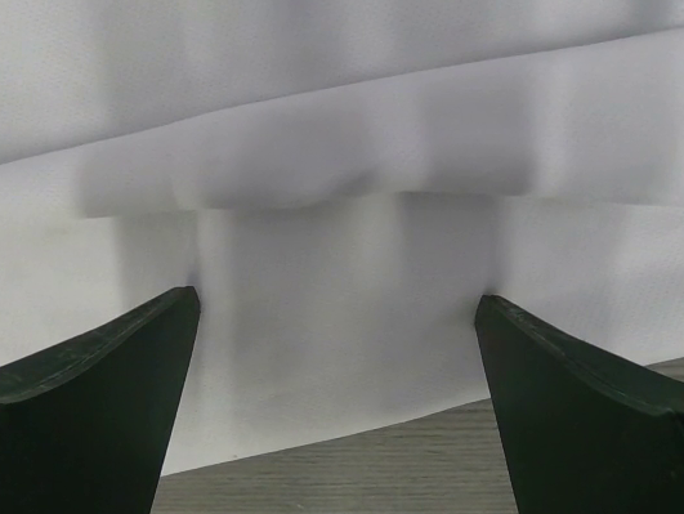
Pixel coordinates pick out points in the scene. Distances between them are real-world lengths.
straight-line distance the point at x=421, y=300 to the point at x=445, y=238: 0.020m
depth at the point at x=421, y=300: 0.151m
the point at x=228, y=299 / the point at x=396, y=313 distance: 0.050m
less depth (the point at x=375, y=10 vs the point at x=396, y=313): the point at x=375, y=10
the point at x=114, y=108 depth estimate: 0.133m
